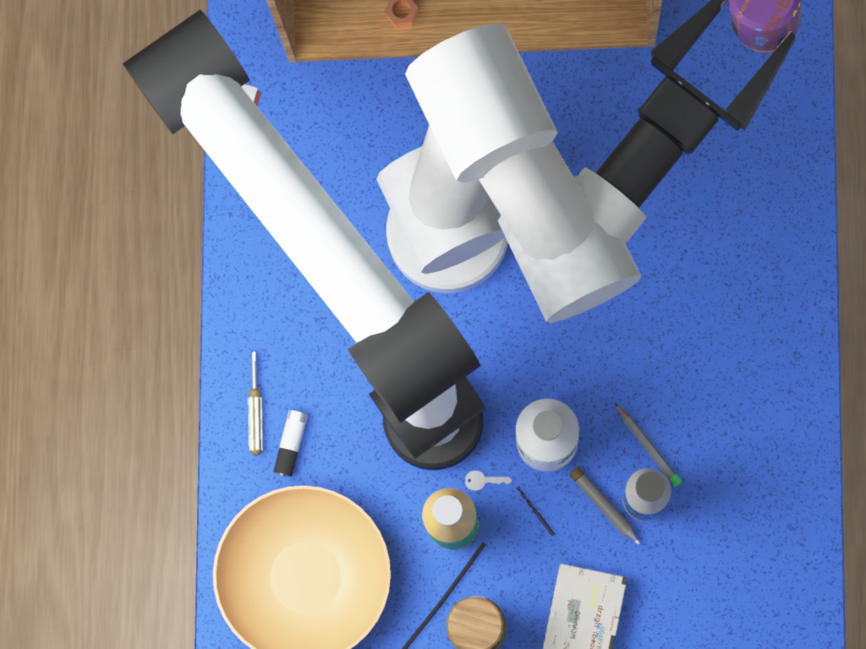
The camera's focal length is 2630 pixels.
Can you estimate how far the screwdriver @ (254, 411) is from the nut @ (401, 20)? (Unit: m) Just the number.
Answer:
0.46
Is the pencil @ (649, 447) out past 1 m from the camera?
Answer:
yes
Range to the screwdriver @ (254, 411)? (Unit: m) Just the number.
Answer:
2.86
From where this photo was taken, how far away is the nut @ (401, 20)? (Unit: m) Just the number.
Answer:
2.91
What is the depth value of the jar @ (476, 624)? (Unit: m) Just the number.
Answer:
2.71
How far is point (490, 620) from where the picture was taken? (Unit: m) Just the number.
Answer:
2.71
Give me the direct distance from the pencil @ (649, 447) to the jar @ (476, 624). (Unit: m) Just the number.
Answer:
0.29
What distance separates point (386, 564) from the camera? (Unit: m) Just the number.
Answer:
2.79
